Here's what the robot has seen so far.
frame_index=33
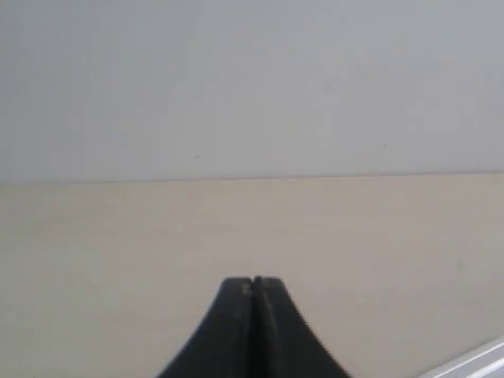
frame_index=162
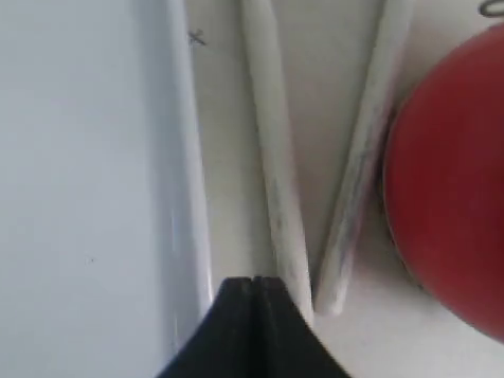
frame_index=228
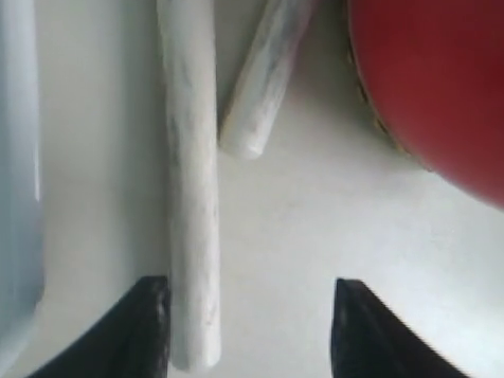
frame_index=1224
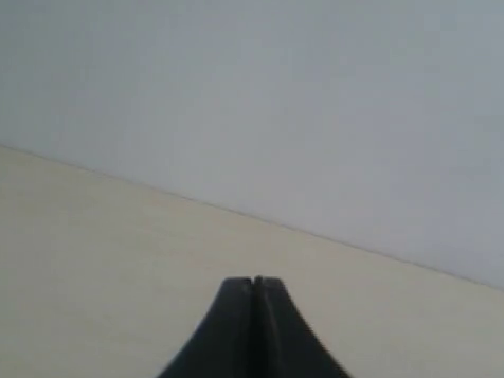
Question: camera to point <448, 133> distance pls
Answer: 0.623 meters.

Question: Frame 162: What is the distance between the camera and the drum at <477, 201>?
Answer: 0.182 meters.

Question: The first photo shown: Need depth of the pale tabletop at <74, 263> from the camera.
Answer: 0.524 meters.

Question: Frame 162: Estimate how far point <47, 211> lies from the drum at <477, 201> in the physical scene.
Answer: 0.157 meters.

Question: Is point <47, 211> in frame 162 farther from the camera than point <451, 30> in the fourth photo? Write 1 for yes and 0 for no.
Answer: 0

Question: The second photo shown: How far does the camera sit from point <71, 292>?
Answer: 0.202 meters.

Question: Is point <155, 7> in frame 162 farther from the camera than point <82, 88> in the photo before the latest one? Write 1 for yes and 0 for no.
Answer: 1

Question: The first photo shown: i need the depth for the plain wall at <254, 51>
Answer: 0.602 meters.

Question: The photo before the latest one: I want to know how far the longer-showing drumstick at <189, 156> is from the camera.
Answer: 0.144 meters.

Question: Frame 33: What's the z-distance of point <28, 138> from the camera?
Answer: 0.655 meters.

